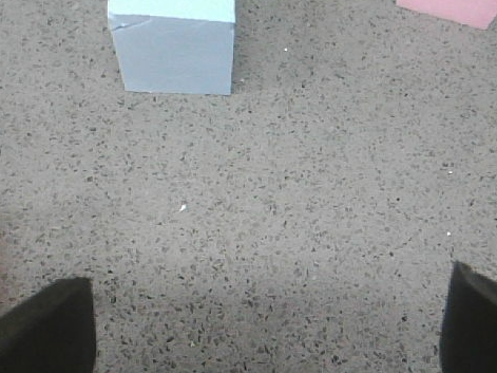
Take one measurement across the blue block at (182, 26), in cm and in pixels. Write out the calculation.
True size ≈ 5.9 cm
Edge pixels: (110, 26), (233, 26)
Size in pixels = 233 − 110 = 123 px
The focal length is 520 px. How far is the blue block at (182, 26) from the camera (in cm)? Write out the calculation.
Depth = focal length × true size / size in pixels = 520 × 5.9 / 123 = 24.9 cm
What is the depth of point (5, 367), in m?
0.074
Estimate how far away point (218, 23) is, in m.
0.247
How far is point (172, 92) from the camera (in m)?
0.296
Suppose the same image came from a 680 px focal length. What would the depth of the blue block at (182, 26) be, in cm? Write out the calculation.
Depth = focal length × true size / size in pixels = 680 × 5.9 / 123 = 32.6 cm
